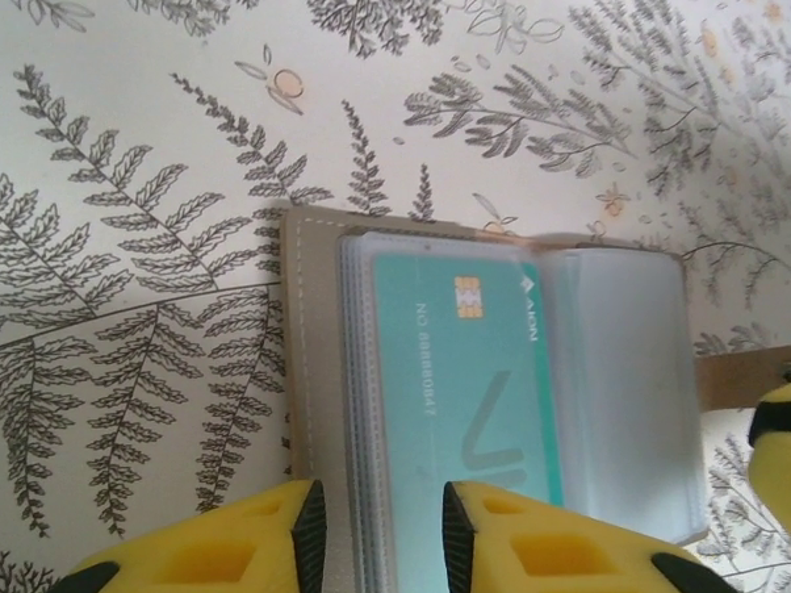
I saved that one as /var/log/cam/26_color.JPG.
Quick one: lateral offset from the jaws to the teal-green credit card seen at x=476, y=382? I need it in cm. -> 2.4 centimeters to the right
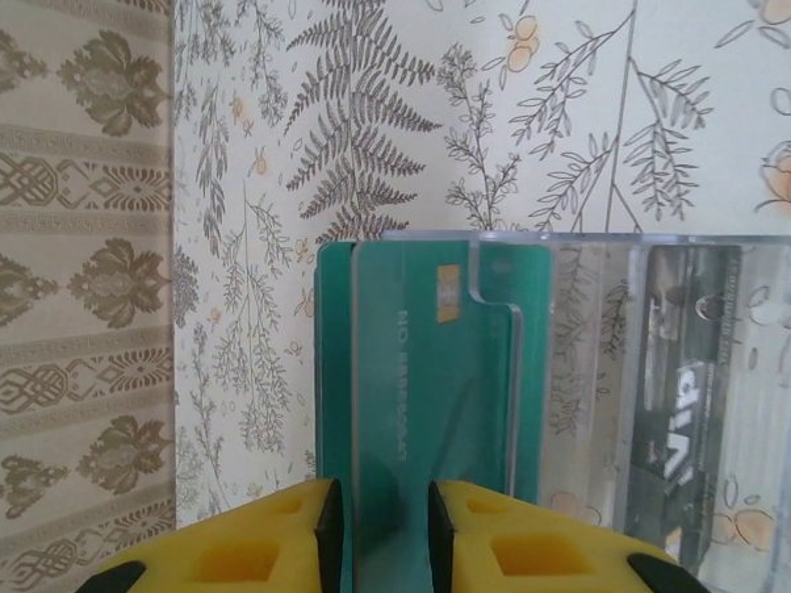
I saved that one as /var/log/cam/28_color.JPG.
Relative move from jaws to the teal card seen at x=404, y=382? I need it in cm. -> 0.4 centimeters to the right; 1.9 centimeters up; 1.1 centimeters forward
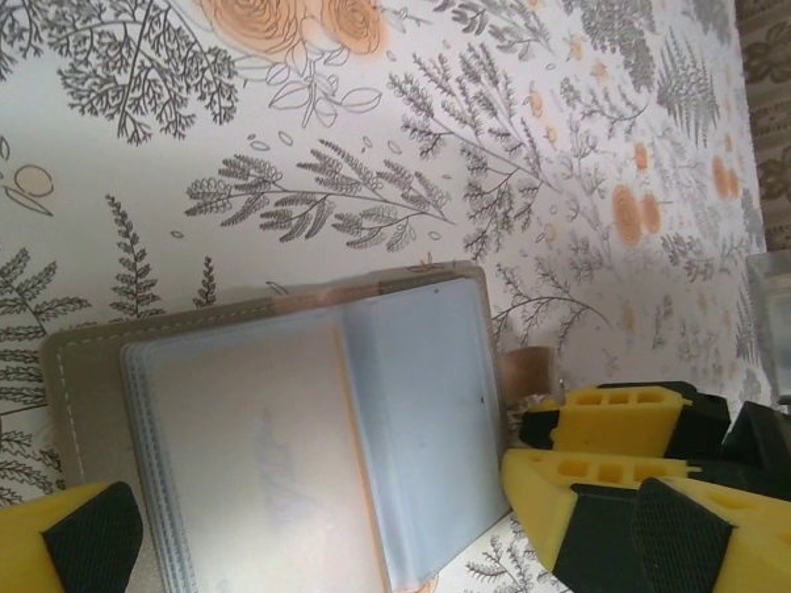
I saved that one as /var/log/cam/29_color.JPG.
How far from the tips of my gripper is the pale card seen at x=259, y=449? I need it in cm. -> 5.5 centimeters
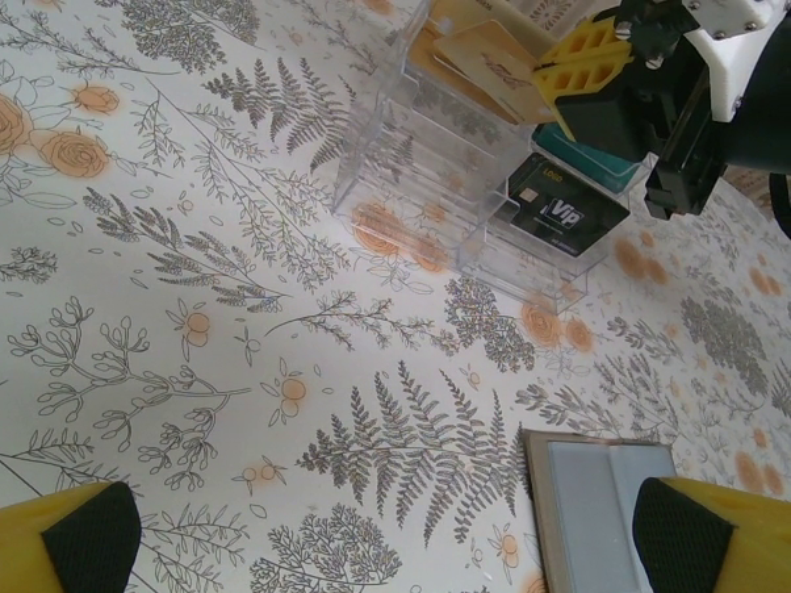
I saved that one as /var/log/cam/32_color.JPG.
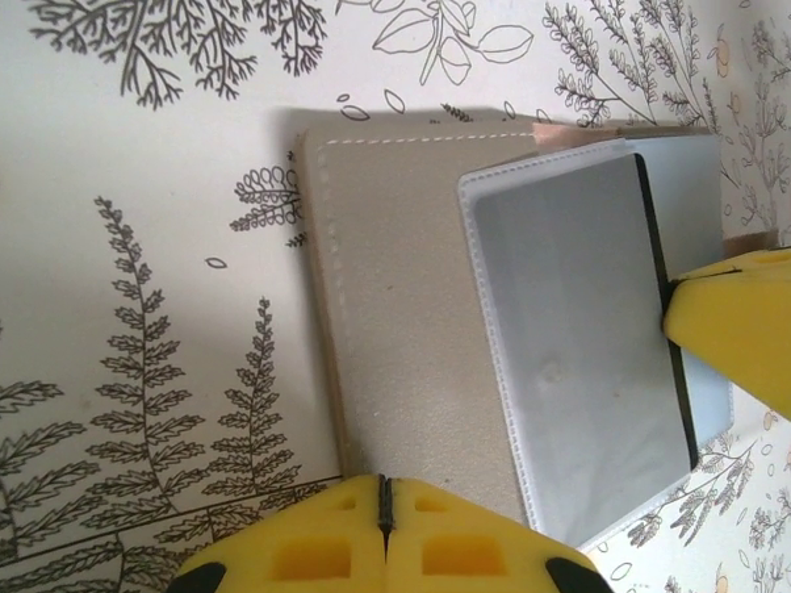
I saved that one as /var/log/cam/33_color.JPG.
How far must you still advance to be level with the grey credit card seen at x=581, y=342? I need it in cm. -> 3.8 centimeters
